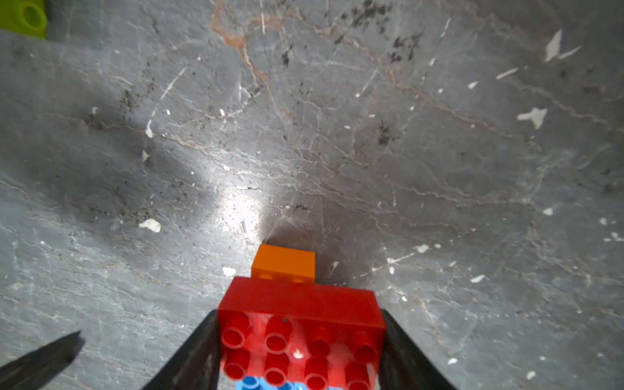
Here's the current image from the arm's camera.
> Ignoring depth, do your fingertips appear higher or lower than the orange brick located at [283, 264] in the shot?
lower
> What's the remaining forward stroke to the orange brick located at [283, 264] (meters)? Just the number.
0.021
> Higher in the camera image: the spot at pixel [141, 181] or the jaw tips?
the spot at pixel [141, 181]
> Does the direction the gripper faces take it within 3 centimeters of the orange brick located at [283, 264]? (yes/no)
yes
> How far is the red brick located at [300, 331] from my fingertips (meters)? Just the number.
0.012
